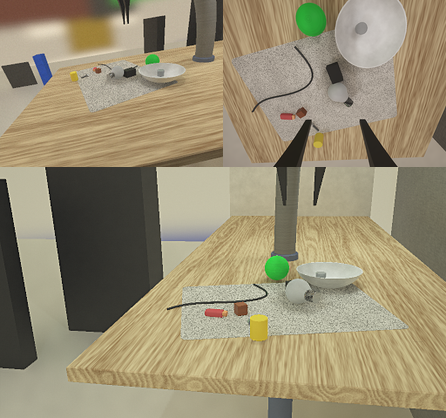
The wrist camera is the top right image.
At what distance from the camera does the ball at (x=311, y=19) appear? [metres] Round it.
0.23 metres

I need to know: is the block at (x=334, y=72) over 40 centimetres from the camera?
no

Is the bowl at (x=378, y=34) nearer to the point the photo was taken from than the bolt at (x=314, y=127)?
yes

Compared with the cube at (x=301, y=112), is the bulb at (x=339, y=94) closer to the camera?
yes

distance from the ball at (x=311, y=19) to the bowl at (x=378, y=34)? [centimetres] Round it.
17 centimetres

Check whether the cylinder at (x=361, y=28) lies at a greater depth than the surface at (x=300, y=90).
no

